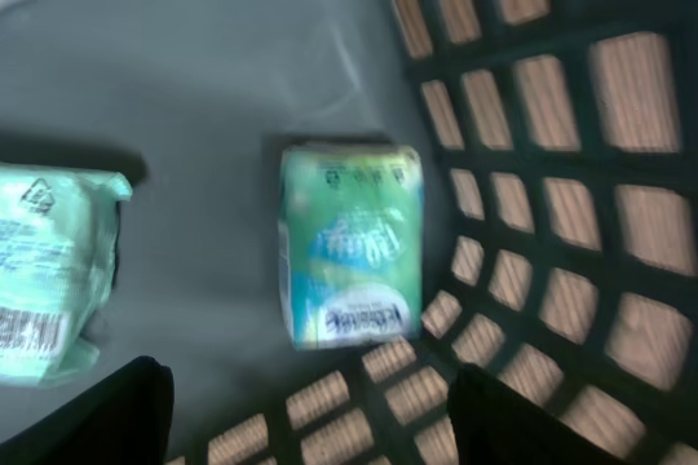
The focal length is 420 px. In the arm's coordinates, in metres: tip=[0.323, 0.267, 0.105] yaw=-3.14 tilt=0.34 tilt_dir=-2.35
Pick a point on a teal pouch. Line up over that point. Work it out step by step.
Teal pouch: pixel (5, 226)
Spot straight below the gripper: (257, 270)
Offset right in the picture ≈ -0.083 m
Offset up in the picture ≈ 0.025 m
Picture right, in the arm's axes = (cos(yaw), sin(yaw)) = (cos(-3.14), sin(-3.14)) = (-1.000, -0.002)
Picture up, in the arm's axes = (-sin(yaw), cos(yaw)) = (0.002, -1.000)
Move = offset right × picture right + offset up × picture up = -0.083 × (-1.000, -0.002) + 0.025 × (0.002, -1.000) = (0.083, -0.025) m
Target = tip + move = (0.323, 0.267) + (0.083, -0.025) = (0.406, 0.242) m
Distance to move = √(0.083² + (-0.025)²) = 0.087 m
Lined up to begin with (within 0.02 m)? 0.087 ≥ 0.02, so no
